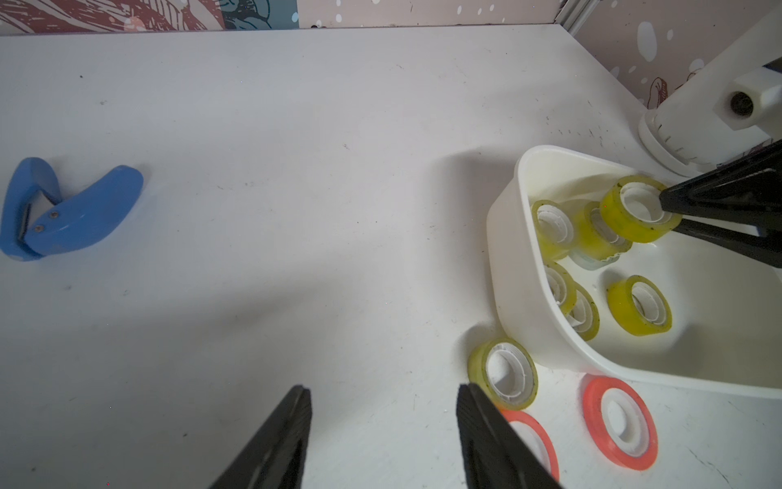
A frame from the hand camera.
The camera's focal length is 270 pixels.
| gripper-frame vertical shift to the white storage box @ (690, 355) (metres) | down by 0.11 |
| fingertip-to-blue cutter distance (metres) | 0.19 |
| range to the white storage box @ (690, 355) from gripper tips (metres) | 0.32 |
